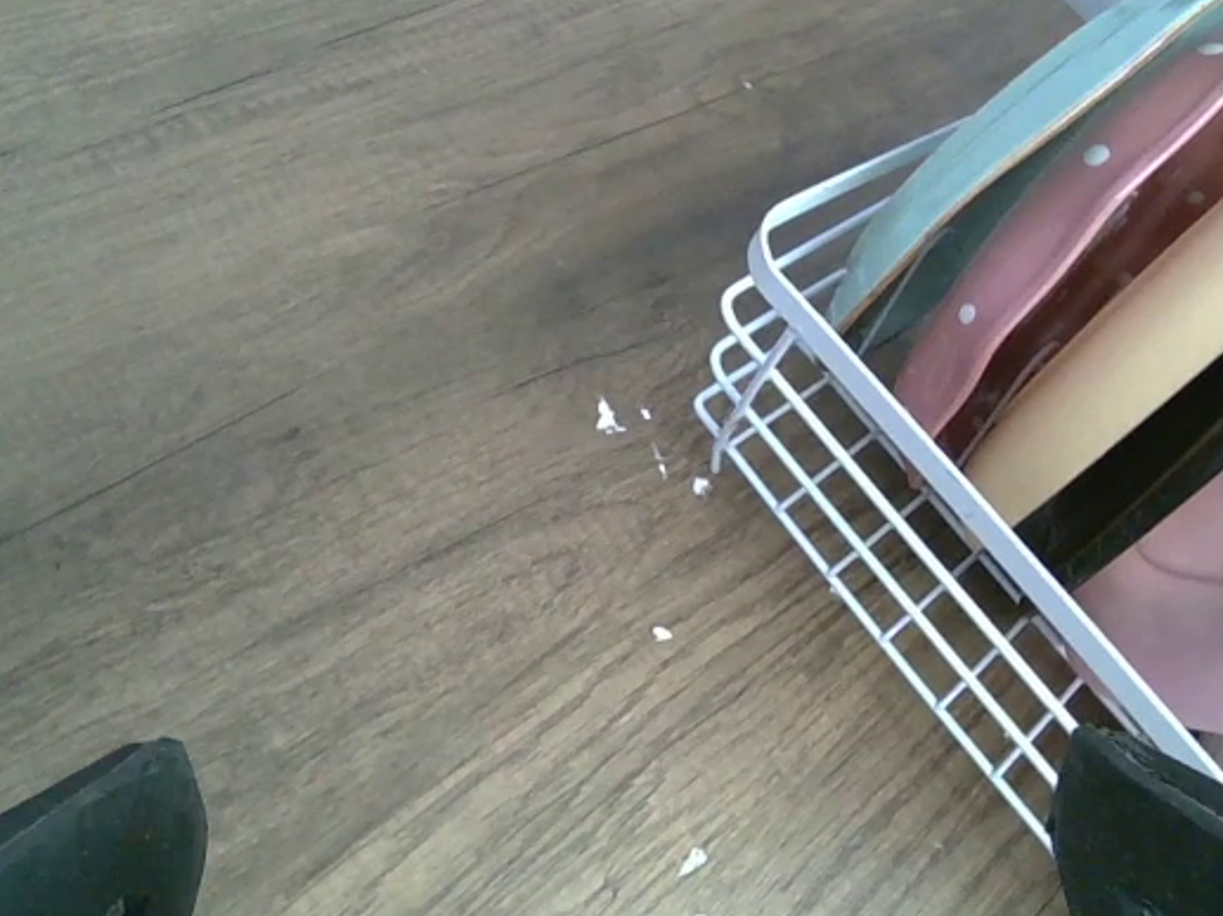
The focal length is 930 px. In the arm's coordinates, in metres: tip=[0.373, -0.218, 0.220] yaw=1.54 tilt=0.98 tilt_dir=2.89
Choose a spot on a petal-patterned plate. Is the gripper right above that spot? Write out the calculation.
Petal-patterned plate: at (1063, 86)
Where the gripper would land: (412, 914)
Error right in the picture ~ 0.139 m
Error up in the picture ~ 0.197 m
Picture right, in the arm's axes = (cos(yaw), sin(yaw)) = (cos(1.54), sin(1.54)) = (0.031, 1.000)
Picture up, in the arm's axes = (-sin(yaw), cos(yaw)) = (-1.000, 0.031)
Move = error right * picture right + error up * picture up = 0.139 * (0.031, 1.000) + 0.197 * (-1.000, 0.031) = (-0.193, 0.145) m
New position = tip + move = (0.373, -0.218) + (-0.193, 0.145) = (0.180, -0.073) m
Distance to move = sqrt((-0.193)**2 + 0.145**2) = 0.241 m
Lined up (within 0.02 m)? 0.241 >= 0.02, so no
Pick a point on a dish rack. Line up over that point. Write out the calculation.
Dish rack: at (994, 637)
Where the gripper would land: (412, 914)
Error right in the picture ~ 0.179 m
Error up in the picture ~ 0.082 m
Picture right, in the arm's axes = (cos(yaw), sin(yaw)) = (cos(1.54), sin(1.54)) = (0.031, 1.000)
Picture up, in the arm's axes = (-sin(yaw), cos(yaw)) = (-1.000, 0.031)
Move = error right * picture right + error up * picture up = 0.179 * (0.031, 1.000) + 0.082 * (-1.000, 0.031) = (-0.076, 0.182) m
New position = tip + move = (0.373, -0.218) + (-0.076, 0.182) = (0.297, -0.036) m
Distance to move = sqrt((-0.076)**2 + 0.182**2) = 0.197 m
Lined up before moving (within 0.02 m)? 0.197 >= 0.02, so no
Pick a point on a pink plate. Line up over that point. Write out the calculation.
Pink plate: at (1167, 152)
Where the gripper would land: (412, 914)
Error right in the picture ~ 0.158 m
Error up in the picture ~ 0.170 m
Picture right, in the arm's axes = (cos(yaw), sin(yaw)) = (cos(1.54), sin(1.54)) = (0.031, 1.000)
Picture up, in the arm's axes = (-sin(yaw), cos(yaw)) = (-1.000, 0.031)
Move = error right * picture right + error up * picture up = 0.158 * (0.031, 1.000) + 0.170 * (-1.000, 0.031) = (-0.165, 0.163) m
New position = tip + move = (0.373, -0.218) + (-0.165, 0.163) = (0.208, -0.055) m
Distance to move = sqrt((-0.165)**2 + 0.163**2) = 0.232 m
Lined up before moving (within 0.02 m)? 0.232 >= 0.02, so no
